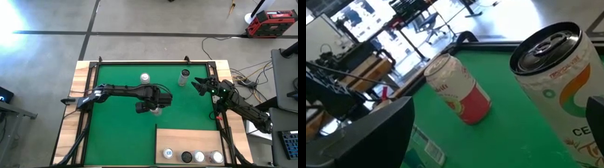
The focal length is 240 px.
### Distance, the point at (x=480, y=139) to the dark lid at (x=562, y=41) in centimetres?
I'd say 28.8 centimeters.

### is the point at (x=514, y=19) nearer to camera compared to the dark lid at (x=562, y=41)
No

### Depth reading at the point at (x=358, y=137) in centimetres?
About 7.3 centimeters from the camera.

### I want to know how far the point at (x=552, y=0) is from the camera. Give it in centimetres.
Looks like 284.9 centimeters.

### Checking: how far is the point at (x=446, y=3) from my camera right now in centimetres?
Maybe 404.7 centimeters.

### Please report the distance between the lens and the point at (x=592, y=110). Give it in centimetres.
Somewhere near 9.9 centimeters.

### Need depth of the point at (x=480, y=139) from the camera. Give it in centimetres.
Approximately 41.4 centimeters.

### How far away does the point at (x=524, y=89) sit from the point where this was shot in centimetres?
Roughly 16.8 centimeters.

